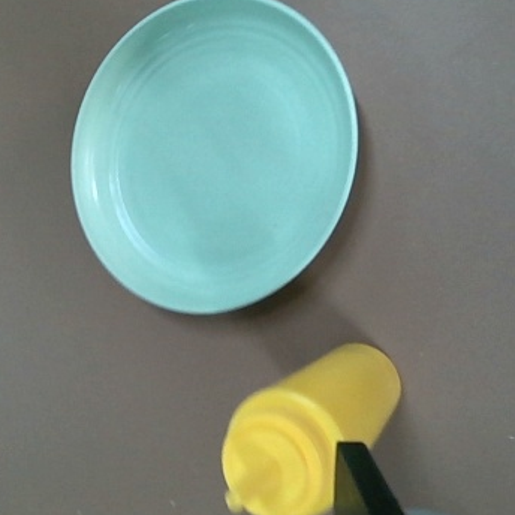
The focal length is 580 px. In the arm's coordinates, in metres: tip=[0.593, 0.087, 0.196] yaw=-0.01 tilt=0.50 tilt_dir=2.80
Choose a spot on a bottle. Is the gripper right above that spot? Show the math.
Bottle: pixel (313, 443)
Spot straight below the gripper: (247, 409)
Offset right in the picture: about 0.025 m
Offset up in the picture: about -0.010 m
Picture right, in the arm's axes = (cos(yaw), sin(yaw)) = (cos(-0.01), sin(-0.01)) = (1.000, -0.010)
Picture up, in the arm's axes = (-sin(yaw), cos(yaw)) = (0.010, 1.000)
Move = offset right * picture right + offset up * picture up = 0.025 * (1.000, -0.010) + (-0.010) * (0.010, 1.000) = (0.025, -0.010) m
New position = tip + move = (0.593, 0.087) + (0.025, -0.010) = (0.618, 0.077) m
Distance to move = sqrt(0.025^2 + (-0.010)^2) = 0.027 m
Lined up (within 0.02 m)? 0.027 >= 0.02, so no
